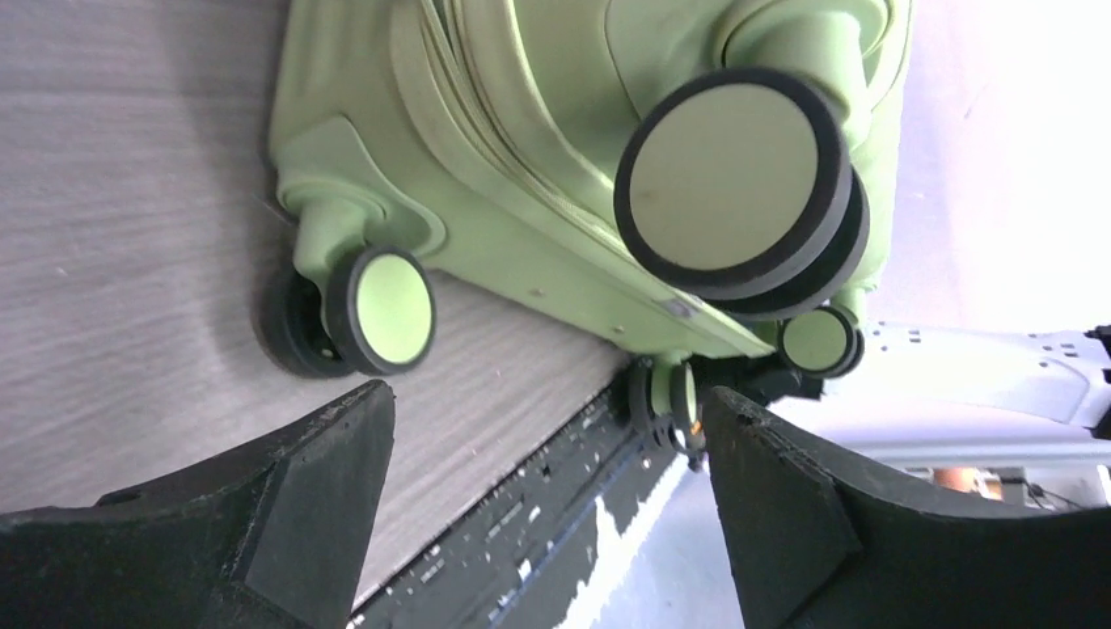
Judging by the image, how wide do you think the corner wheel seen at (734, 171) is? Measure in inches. 2.1 inches
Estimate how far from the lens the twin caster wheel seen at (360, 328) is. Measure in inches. 8.5 inches
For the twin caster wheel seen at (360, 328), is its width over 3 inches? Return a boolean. false
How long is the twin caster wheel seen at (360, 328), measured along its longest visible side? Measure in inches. 2.8 inches
